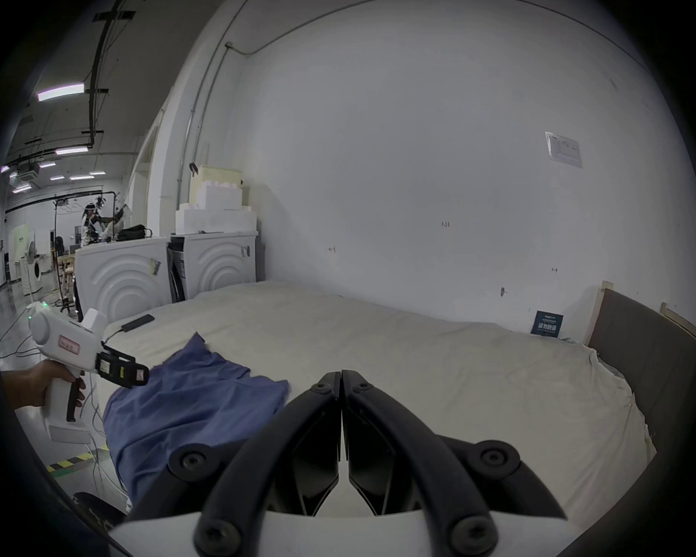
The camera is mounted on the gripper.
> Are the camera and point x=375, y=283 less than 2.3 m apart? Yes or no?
yes
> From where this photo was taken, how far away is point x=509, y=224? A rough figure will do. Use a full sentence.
Point x=509, y=224 has a depth from the camera of 0.80 m.
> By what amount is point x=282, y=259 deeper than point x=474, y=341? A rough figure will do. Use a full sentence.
Point x=282, y=259 sits deeper in the scene than point x=474, y=341, by 0.79 m.
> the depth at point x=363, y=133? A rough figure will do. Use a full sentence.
The image puts point x=363, y=133 at a depth of 1.06 m.
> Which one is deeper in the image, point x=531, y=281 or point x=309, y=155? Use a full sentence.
In terms of distance to the camera, between point x=309, y=155 and point x=531, y=281 the larger belongs to point x=309, y=155.
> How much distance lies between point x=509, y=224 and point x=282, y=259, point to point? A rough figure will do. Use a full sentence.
The segment joining point x=509, y=224 and point x=282, y=259 has a length of 1.44 m.
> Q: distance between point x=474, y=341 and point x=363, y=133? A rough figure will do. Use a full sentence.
The distance of point x=474, y=341 from point x=363, y=133 is about 1.22 m.
